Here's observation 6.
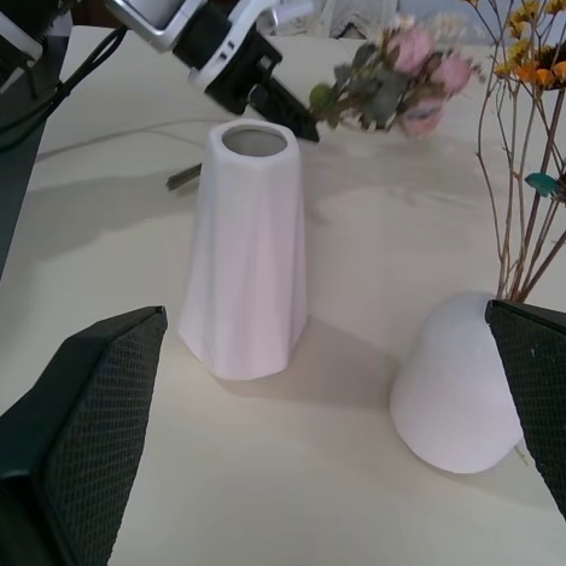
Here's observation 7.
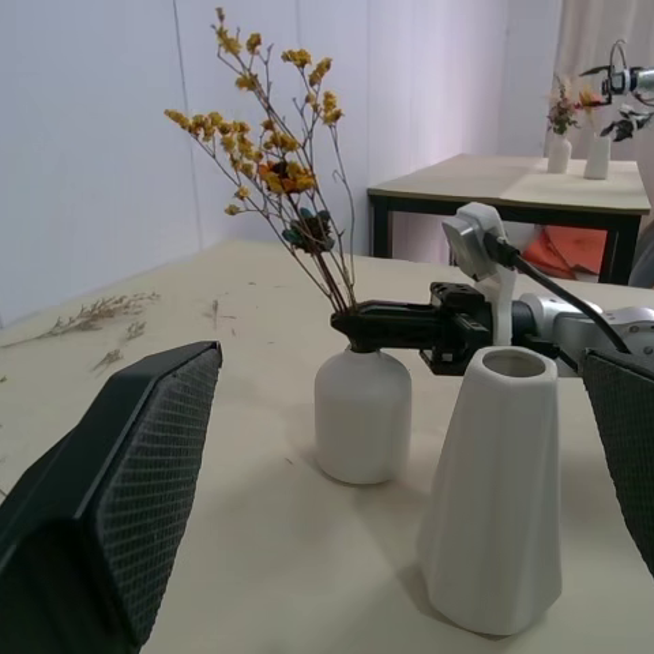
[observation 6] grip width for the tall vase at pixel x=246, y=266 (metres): 0.06
